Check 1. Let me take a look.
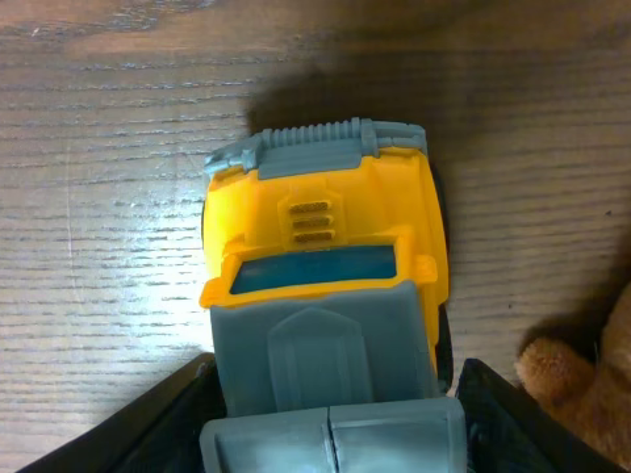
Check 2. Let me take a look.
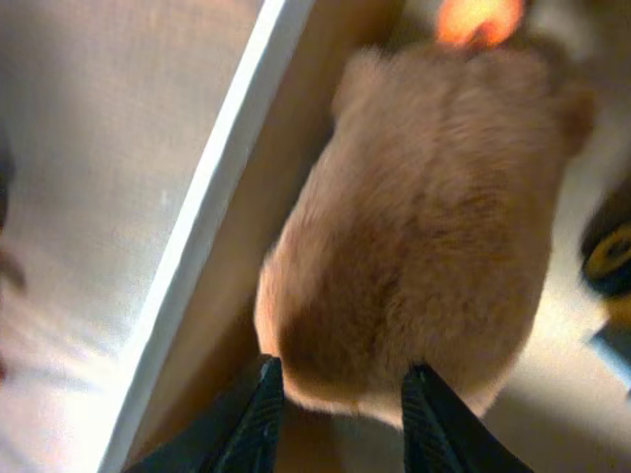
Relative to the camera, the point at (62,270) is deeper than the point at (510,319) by 4 in.
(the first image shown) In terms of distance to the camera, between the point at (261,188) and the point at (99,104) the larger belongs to the point at (99,104).
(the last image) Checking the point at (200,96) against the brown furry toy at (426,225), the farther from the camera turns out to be the point at (200,96).
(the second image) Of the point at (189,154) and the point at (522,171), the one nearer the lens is the point at (522,171).
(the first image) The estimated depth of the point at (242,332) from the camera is 3 in.
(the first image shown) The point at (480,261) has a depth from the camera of 6 in.
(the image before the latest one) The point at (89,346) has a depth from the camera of 6 in.
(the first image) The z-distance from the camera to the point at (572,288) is 6 in.
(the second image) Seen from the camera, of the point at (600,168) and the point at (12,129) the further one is the point at (12,129).
